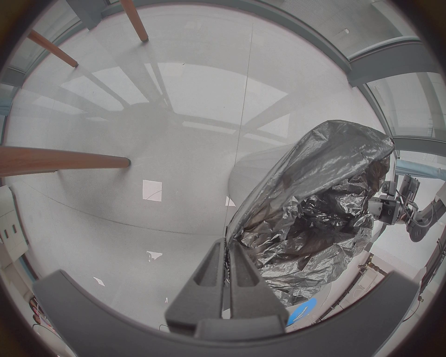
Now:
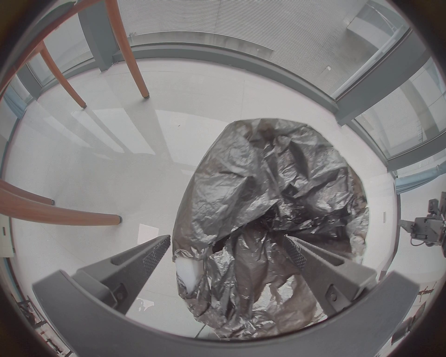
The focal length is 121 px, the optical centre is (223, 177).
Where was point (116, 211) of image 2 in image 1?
[123, 158]
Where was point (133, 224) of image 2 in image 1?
[142, 168]
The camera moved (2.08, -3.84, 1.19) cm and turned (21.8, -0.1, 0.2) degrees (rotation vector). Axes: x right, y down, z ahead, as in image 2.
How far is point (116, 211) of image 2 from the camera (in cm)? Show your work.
Match in image 1: (123, 158)
Lens distortion: too large to triangulate
Estimated depth ≈ 25.0 cm
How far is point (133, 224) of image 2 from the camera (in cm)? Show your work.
Match in image 1: (142, 168)
Lens distortion: too large to triangulate
Estimated depth ≈ 25.3 cm
